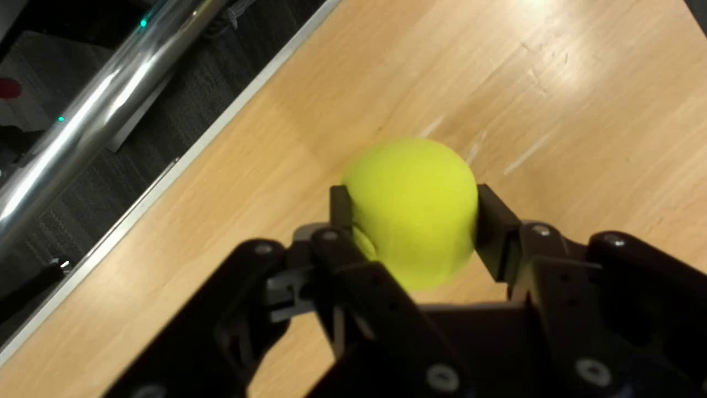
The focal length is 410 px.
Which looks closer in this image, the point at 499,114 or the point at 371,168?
the point at 371,168

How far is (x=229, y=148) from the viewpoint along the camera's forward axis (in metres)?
0.196

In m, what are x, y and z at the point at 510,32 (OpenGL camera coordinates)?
(0.075, 0.081, -0.196)

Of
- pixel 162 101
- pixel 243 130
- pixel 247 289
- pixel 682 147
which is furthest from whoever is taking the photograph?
pixel 162 101

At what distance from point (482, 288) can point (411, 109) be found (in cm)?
10.9

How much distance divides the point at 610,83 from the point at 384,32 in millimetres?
119

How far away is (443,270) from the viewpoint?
6.14 inches

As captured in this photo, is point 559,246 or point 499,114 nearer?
point 559,246

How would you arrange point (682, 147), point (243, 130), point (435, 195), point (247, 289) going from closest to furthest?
1. point (247, 289)
2. point (435, 195)
3. point (243, 130)
4. point (682, 147)

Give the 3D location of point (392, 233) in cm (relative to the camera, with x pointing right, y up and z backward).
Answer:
(1.4, -1.2, -15.1)

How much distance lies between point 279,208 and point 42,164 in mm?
124

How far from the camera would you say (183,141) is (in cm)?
101.6

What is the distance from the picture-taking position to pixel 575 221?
0.225 m

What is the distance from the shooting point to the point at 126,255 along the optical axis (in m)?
0.204

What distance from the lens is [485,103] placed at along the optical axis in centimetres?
20.3

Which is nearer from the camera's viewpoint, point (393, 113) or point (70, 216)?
point (393, 113)

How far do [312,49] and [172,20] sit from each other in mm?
79

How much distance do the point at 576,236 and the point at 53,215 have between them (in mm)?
1237

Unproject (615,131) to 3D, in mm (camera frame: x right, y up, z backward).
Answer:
(137, 37, -214)

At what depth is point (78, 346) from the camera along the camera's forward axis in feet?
0.699

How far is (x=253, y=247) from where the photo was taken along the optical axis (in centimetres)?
11.5

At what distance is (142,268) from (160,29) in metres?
0.123

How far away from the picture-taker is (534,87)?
20.4 cm
